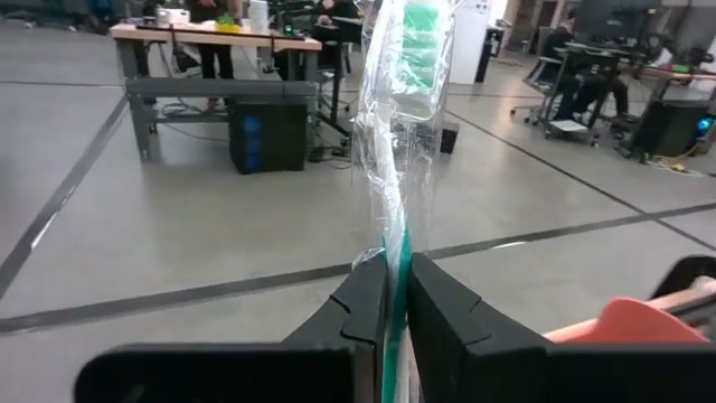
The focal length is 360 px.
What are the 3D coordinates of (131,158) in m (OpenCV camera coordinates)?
(-1.530, -0.309, 2.393)

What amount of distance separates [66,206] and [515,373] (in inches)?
93.71

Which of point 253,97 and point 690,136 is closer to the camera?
point 253,97

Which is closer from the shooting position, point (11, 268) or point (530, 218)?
point (11, 268)

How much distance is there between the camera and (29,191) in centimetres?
193.0

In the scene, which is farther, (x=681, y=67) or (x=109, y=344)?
(x=681, y=67)

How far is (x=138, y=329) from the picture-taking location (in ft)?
4.162

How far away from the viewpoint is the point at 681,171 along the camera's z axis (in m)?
3.303

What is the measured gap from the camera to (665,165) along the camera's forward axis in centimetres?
340.5

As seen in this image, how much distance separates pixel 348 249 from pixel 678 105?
3.497m

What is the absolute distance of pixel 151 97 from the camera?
8.000 ft

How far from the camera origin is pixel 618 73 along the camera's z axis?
350.0 cm

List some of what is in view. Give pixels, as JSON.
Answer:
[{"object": "teal toothbrush", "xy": [391, 169]}]

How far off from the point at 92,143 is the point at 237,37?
1.346m

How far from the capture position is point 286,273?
1603 mm

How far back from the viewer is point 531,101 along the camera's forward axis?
15.847ft

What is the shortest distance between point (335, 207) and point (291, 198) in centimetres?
27.2

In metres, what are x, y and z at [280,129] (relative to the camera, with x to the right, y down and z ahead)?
(-0.517, -0.483, 2.317)
